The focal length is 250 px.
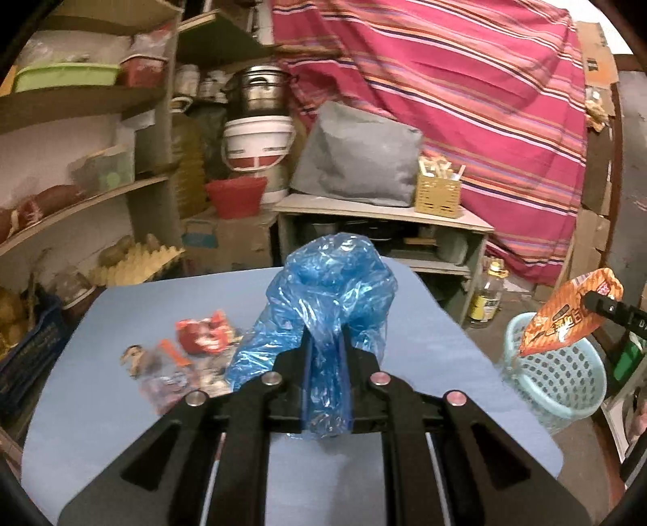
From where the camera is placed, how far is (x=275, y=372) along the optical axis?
0.254 ft

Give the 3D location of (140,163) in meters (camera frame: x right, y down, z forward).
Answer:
(-0.639, -0.355, 0.638)

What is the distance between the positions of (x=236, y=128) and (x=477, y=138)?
3.505ft

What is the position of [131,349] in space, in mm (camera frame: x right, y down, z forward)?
(-271, 117, 257)

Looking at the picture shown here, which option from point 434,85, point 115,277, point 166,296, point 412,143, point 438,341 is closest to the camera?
point 438,341

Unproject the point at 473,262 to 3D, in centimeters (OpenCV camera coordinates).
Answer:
(55.8, -1.2, 81.2)

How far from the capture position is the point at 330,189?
0.934 metres

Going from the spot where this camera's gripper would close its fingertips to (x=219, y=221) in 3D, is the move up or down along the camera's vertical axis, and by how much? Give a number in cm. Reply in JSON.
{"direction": "up", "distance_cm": 17.8}

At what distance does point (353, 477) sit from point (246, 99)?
3.643 ft

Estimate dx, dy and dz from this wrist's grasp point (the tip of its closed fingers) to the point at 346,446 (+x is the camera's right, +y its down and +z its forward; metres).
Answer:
(0.023, 0.151, 0.075)

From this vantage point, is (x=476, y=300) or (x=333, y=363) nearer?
(x=333, y=363)

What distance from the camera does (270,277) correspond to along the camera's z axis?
50.0cm

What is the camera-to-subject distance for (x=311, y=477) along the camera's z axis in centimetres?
17.4

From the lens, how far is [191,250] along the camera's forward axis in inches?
31.32

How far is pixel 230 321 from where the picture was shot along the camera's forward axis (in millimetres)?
378

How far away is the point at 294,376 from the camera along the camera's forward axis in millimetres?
79

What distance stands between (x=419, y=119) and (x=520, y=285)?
1213 mm

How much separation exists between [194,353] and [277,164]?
0.838 m

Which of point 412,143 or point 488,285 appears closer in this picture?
point 412,143

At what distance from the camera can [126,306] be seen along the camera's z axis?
1.272 feet

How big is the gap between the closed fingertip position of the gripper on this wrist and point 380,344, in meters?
0.036

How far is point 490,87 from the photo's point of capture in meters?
0.767

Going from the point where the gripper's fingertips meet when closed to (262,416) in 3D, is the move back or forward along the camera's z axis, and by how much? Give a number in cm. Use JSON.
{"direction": "back", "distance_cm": 7.3}

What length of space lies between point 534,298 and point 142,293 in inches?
78.97

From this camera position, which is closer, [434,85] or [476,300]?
[434,85]

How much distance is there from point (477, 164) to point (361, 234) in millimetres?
680

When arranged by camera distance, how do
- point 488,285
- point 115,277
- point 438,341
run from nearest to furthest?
point 438,341 → point 115,277 → point 488,285
